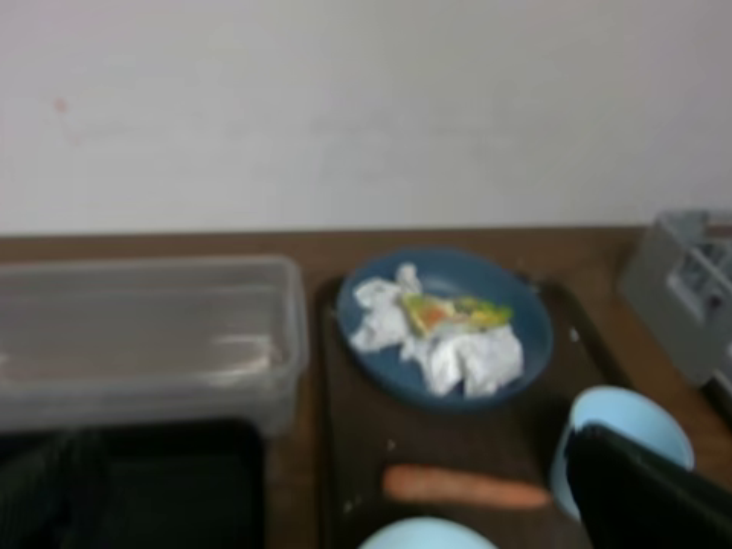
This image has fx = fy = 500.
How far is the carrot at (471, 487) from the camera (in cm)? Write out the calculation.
True span ≈ 12.9 cm
Edge pixels: (383, 481), (547, 493)
Span in pixels = √((547 − 383)² + (493 − 481)²) = 164 px
Distance = focal length × true span / span in pixels = 500 × 12.9 / 164 = 39.3 cm
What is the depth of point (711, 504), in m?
0.06
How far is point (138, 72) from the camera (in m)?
0.51
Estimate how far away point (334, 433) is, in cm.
42.5
